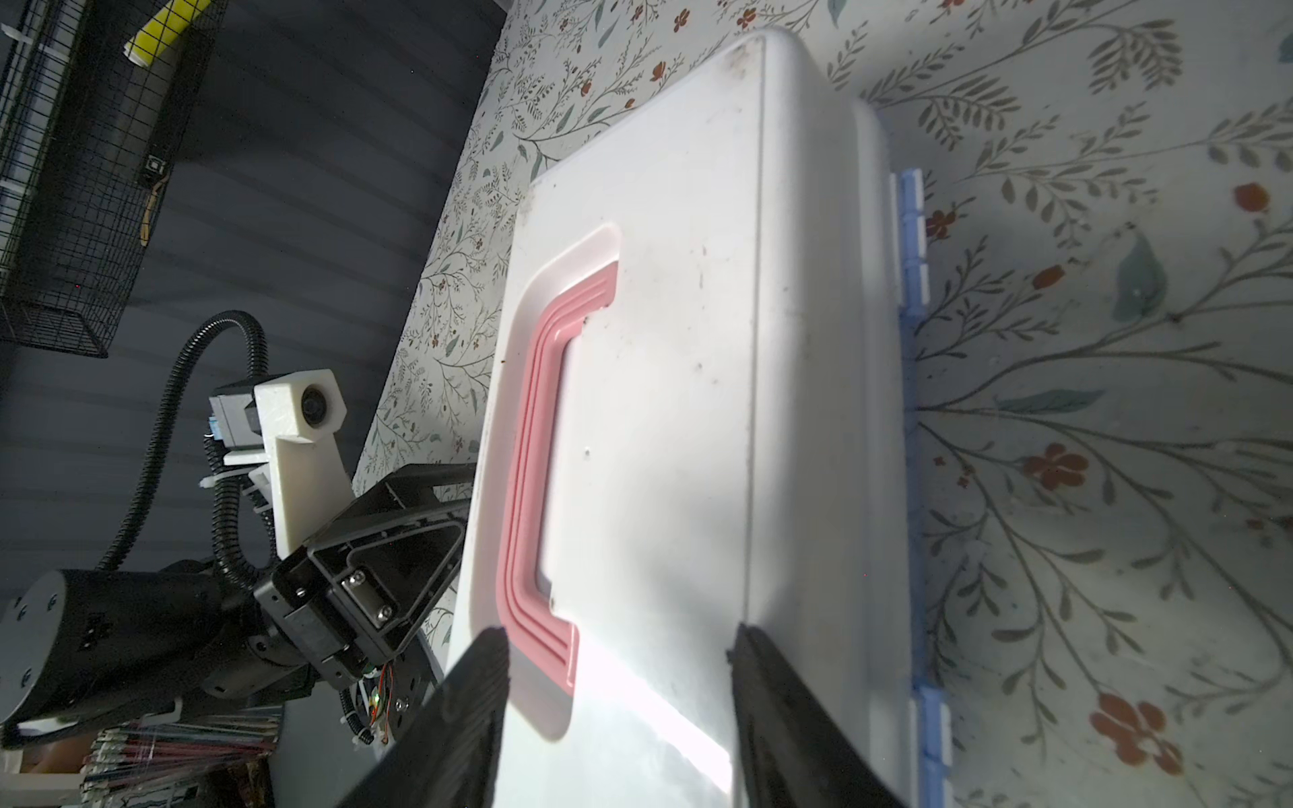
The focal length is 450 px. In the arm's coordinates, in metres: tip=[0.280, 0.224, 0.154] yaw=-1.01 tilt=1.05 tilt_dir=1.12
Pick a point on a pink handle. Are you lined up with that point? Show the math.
Pink handle: pixel (545, 637)
Where the gripper would land if it went straight down: (677, 642)
Offset right in the image: about -0.055 m
Offset up in the image: about -0.003 m
Image right, in the arm's axes = (cos(yaw), sin(yaw)) = (cos(-1.01), sin(-1.01)) = (0.532, -0.847)
Image up, in the arm's axes = (-sin(yaw), cos(yaw)) = (0.847, 0.532)
Move = offset right * image right + offset up * image up = -0.055 * (0.532, -0.847) + (-0.003) * (0.847, 0.532) = (-0.032, 0.045) m
New position = tip + move = (0.280, 0.224) + (-0.032, 0.045) = (0.248, 0.269) m
Length of the move = sqrt((-0.032)^2 + 0.045^2) = 0.055 m
Lined up (within 0.02 m)? 0.055 >= 0.02, so no
